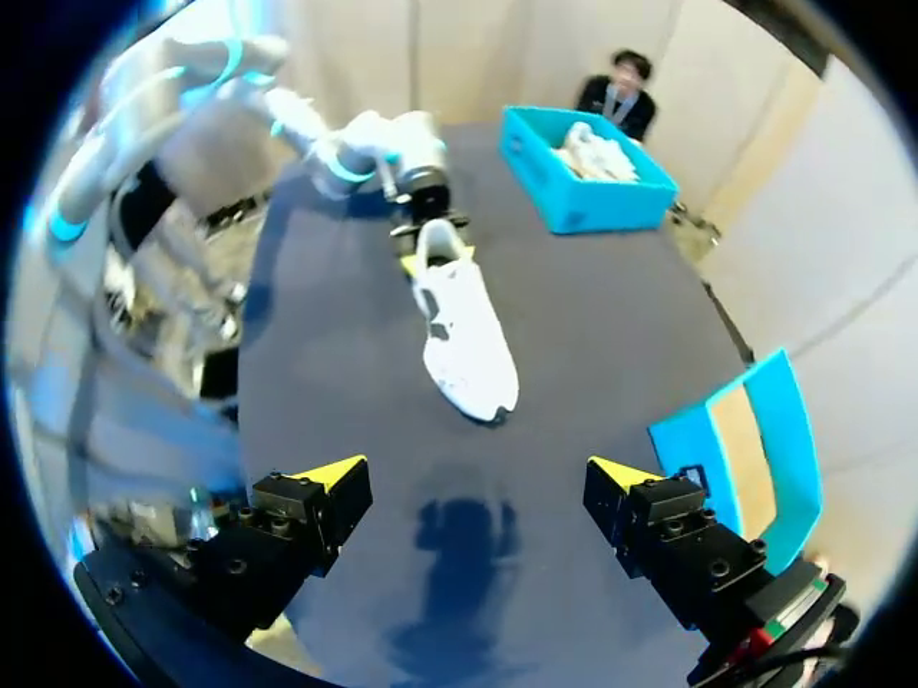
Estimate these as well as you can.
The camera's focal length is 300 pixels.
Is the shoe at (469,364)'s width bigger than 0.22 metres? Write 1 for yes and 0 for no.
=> 0
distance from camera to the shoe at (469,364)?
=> ~37.5 centimetres
